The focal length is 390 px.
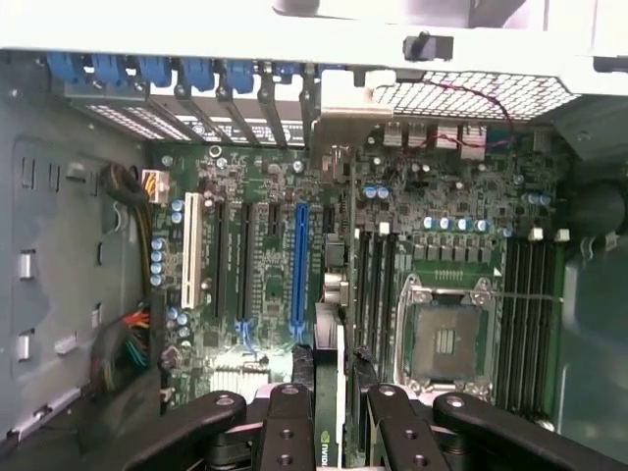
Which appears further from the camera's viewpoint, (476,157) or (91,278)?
(476,157)

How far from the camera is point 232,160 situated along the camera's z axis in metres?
0.296

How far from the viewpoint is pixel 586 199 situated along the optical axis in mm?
278

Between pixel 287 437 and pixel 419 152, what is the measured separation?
0.821 ft

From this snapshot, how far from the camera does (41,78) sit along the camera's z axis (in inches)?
7.14

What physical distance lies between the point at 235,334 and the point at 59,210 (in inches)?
5.95

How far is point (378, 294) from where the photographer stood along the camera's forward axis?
0.298 metres

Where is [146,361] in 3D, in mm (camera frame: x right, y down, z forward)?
(-120, 88, 277)

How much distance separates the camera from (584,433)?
271 mm

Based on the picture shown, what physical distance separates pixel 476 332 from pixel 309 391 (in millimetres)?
232

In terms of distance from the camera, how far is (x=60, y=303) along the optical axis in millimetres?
205

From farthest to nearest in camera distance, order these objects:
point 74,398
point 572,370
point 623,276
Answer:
point 572,370, point 623,276, point 74,398

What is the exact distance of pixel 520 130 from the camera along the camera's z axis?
278 millimetres

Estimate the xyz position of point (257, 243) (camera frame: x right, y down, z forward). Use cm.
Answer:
(-4.3, 0.3, 29.7)

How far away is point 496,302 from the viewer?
0.300 meters

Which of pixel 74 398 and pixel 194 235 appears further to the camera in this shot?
pixel 194 235

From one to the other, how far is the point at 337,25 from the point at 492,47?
60 mm

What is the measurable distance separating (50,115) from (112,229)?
8.3 cm

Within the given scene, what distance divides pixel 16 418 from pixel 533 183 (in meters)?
0.354

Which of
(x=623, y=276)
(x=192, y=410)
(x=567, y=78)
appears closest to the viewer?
(x=192, y=410)

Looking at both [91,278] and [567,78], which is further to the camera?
[91,278]

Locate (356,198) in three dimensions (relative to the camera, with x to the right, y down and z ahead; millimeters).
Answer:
(33, -32, 296)

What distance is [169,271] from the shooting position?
297 millimetres
